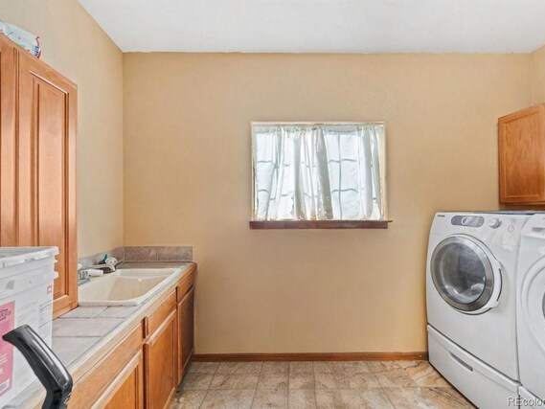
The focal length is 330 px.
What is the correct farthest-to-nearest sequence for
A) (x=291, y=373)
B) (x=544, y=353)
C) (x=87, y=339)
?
(x=291, y=373) → (x=544, y=353) → (x=87, y=339)

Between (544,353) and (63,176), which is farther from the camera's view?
(544,353)

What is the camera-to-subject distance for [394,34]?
2658 mm

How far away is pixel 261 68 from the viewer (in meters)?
2.93

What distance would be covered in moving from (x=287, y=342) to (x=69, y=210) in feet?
6.98

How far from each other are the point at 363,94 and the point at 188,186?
174 centimetres

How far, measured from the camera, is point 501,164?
2977 mm

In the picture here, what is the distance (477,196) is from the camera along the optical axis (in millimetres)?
3000

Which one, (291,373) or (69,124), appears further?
(291,373)

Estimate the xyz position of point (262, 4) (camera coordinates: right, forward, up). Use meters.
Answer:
(-0.07, 2.25, 1.35)

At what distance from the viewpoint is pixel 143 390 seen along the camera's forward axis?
1.66 meters

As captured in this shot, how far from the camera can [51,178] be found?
1.38m

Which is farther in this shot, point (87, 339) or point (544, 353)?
point (544, 353)

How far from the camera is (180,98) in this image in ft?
9.51

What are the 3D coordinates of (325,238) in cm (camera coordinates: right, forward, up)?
(46, 293, -29)

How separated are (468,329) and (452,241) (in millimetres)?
616

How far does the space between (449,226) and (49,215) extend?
8.59 feet

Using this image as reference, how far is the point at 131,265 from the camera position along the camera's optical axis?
268cm

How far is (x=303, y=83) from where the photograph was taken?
9.67 ft

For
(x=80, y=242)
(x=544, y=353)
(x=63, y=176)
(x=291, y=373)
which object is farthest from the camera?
(x=291, y=373)

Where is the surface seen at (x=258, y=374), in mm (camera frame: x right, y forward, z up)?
(-117, 2673, -1370)

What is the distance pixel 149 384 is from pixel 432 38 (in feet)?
10.4

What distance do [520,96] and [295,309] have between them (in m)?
2.74
